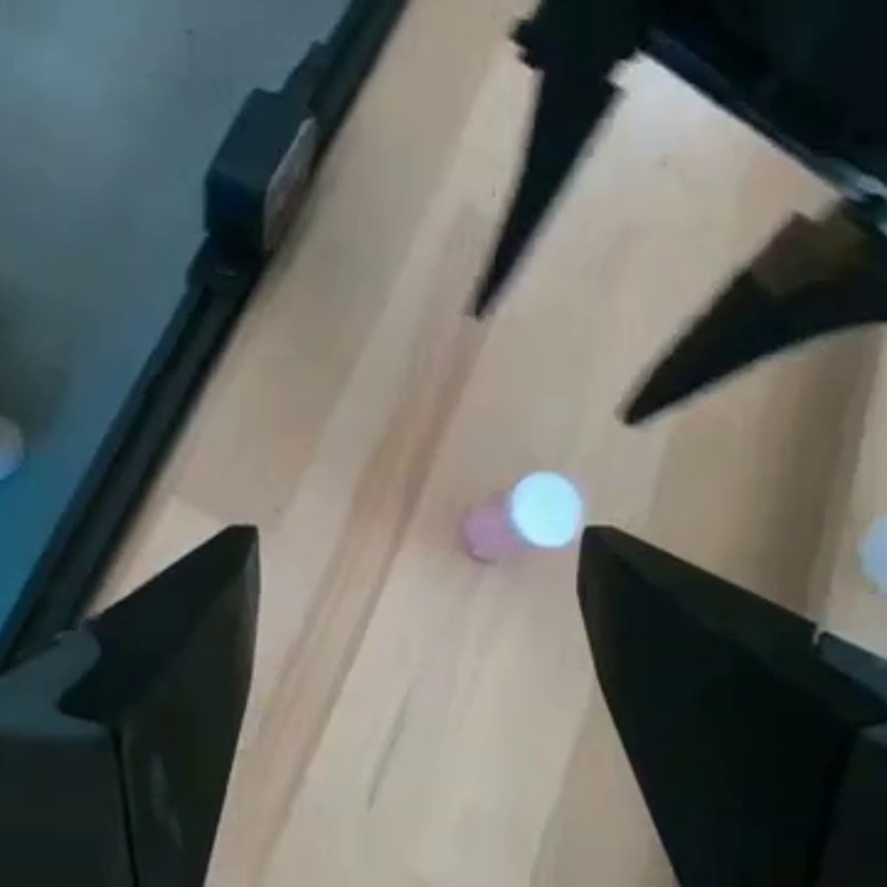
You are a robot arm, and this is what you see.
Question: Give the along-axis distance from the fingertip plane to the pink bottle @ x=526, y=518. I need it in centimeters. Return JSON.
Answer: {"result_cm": 14.8}

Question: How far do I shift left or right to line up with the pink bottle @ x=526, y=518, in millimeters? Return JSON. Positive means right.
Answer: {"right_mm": 54}

